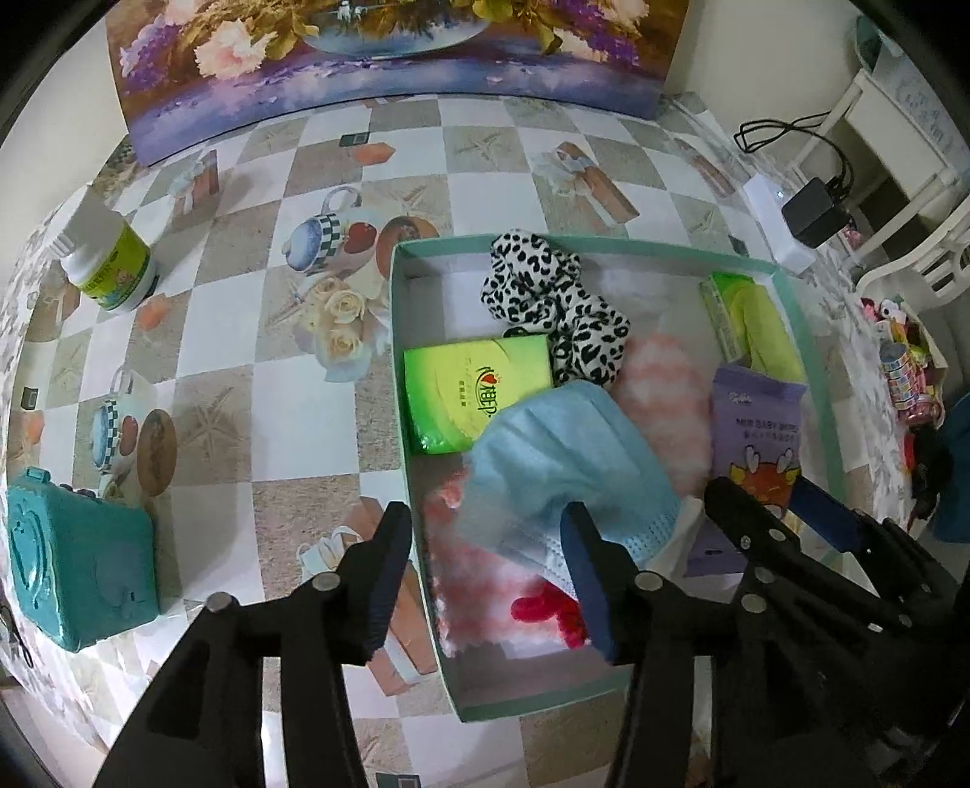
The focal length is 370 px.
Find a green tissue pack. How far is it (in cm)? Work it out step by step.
Location: (467, 394)
Endpoints: (407, 403), (552, 385)
Size in the image = √((552 − 407)² + (403 − 385)²) = 146 px
Real size ≈ 6.2 cm
Depth = focal length × real size ÷ size in the image = 370 × 6.2 ÷ 146 = 15.7 cm
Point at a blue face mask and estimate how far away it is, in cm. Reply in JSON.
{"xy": [564, 467], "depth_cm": 12.8}
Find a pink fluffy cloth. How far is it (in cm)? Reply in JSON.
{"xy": [667, 399], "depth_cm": 15.3}
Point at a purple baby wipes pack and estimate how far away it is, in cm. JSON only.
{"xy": [758, 437], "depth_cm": 13.6}
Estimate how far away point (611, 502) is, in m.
0.122
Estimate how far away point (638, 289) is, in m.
0.217
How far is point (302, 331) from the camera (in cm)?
19.1
